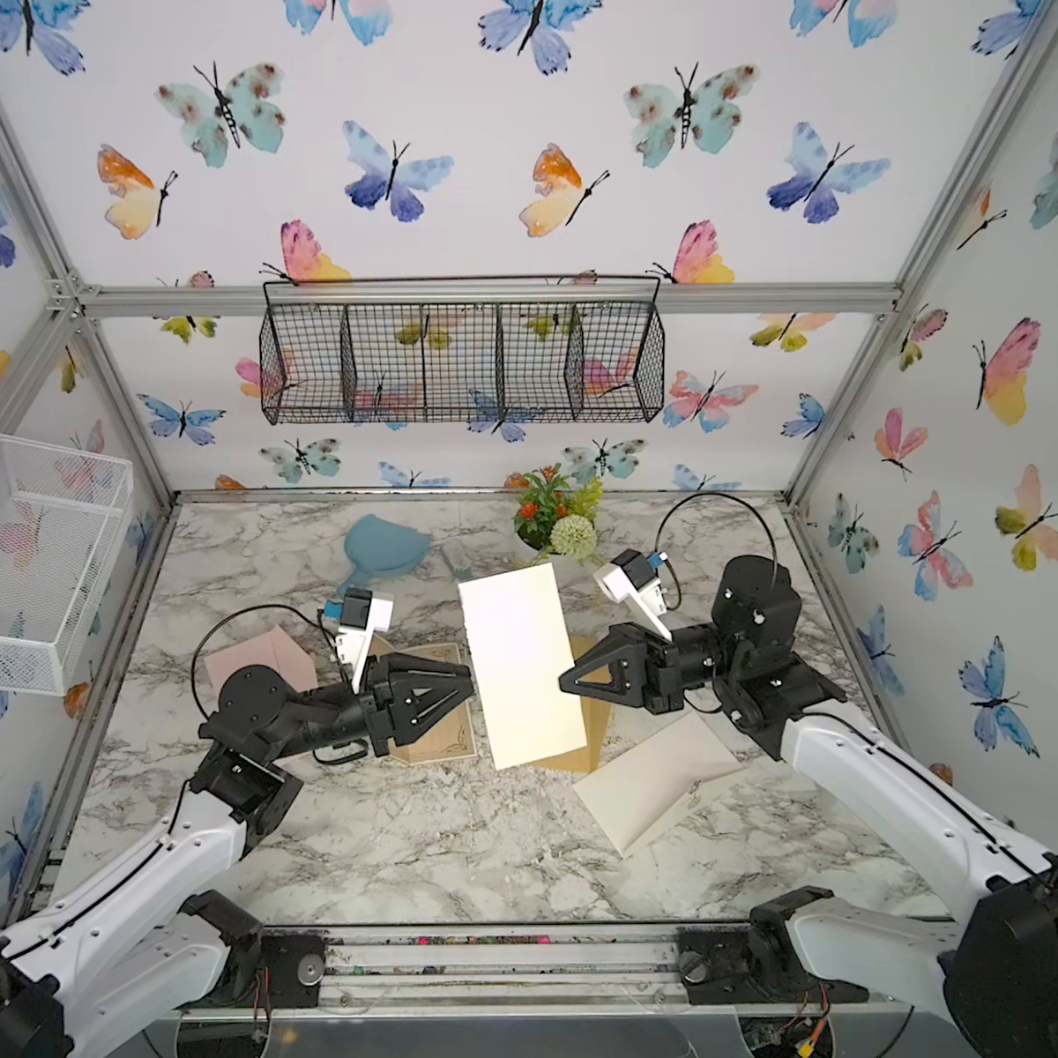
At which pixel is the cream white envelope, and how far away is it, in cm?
(626, 796), 88.2 cm
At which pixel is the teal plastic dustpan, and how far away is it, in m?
(376, 544), 1.166 m
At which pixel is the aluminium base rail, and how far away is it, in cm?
(395, 972), 76.5 cm
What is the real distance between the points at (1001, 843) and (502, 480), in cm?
93.0
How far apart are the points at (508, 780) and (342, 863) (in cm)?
23.9
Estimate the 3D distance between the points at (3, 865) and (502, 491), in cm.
94.9
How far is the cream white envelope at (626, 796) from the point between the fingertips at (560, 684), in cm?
33.2
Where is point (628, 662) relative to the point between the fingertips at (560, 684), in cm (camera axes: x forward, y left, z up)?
-0.7, -6.4, 2.3
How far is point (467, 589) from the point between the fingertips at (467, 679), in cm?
8.7
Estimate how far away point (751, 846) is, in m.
0.848
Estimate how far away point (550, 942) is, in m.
0.778
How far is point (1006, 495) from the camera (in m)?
0.787
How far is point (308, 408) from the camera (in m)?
1.001
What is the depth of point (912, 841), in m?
0.476
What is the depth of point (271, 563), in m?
1.144
